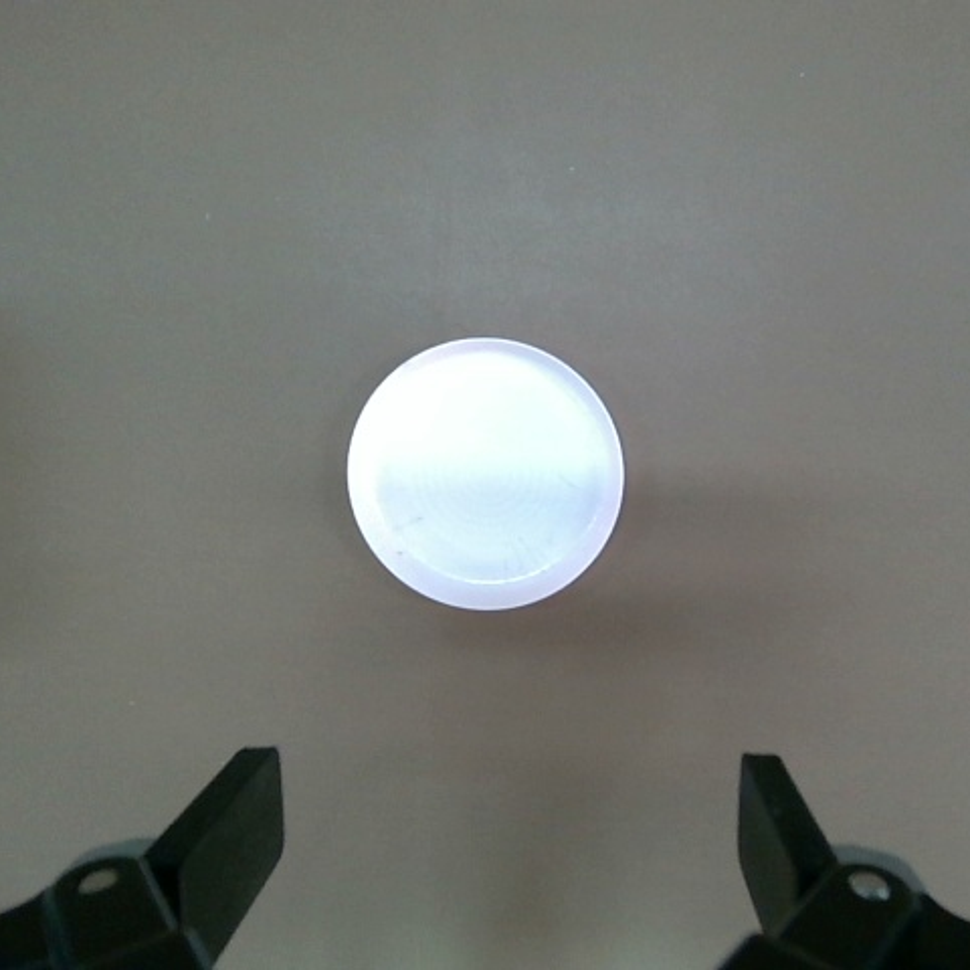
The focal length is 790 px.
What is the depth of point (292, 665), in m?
0.56
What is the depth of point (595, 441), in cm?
52.4
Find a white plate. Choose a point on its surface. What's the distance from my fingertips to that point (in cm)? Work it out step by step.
Where the fingertips would meet: pixel (517, 772), depth ≈ 16.4 cm
White plate: pixel (486, 449), depth ≈ 52.9 cm
Forward = object depth − fingertip depth = 52.9 − 16.4 = 36.5 cm
Right of the fingertips ≈ -4.5 cm
Down from the fingertips ≈ -8.6 cm
Total distance = √(forward² + right² + down²) = √(36.5² + (-4.5)² + (-8.6)²) = 37.8 cm
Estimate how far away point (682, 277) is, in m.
0.52
